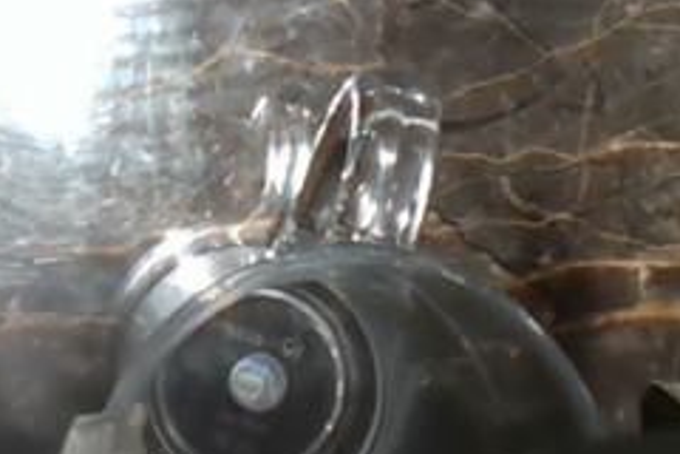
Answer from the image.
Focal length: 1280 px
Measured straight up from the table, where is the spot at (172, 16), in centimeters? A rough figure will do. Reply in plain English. It's 0 centimeters up.
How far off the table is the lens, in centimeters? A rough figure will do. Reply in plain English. It's 35 centimeters up.
